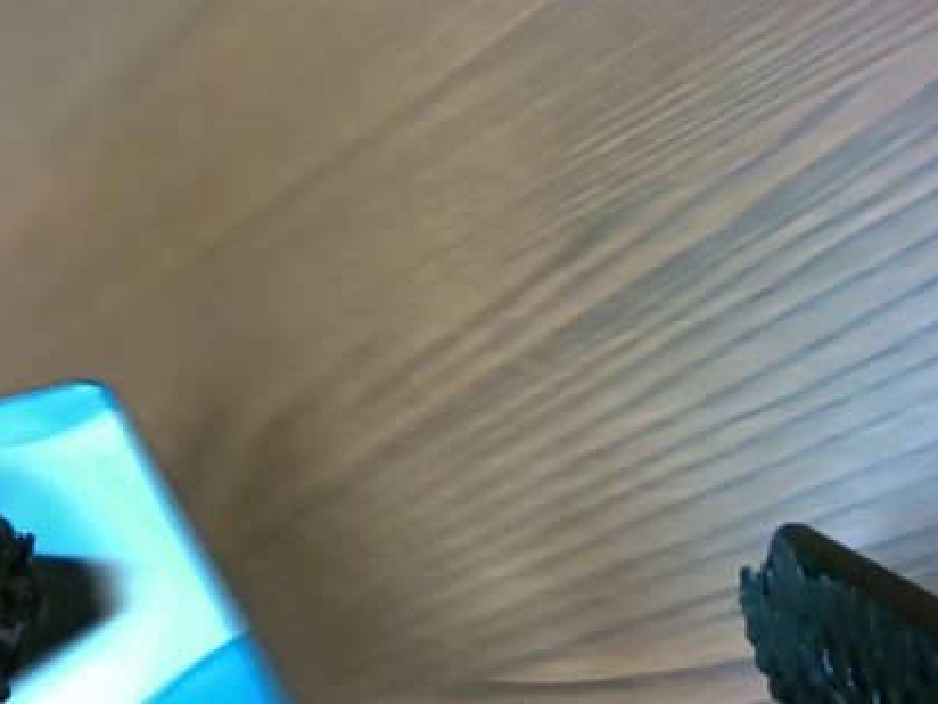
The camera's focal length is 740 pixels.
(1) Current distance from fingertips to the phone?
A: 8.9 centimeters
B: 12.5 centimeters
Solution: B: 12.5 centimeters
